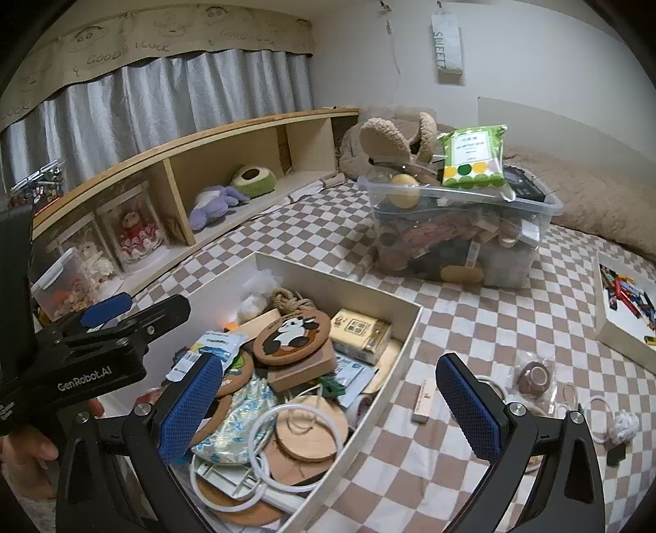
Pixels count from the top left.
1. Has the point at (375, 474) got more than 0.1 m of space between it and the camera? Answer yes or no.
Yes.
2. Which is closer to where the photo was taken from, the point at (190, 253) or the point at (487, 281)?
The point at (487, 281).
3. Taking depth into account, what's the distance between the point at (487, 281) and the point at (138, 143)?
1.063 m.
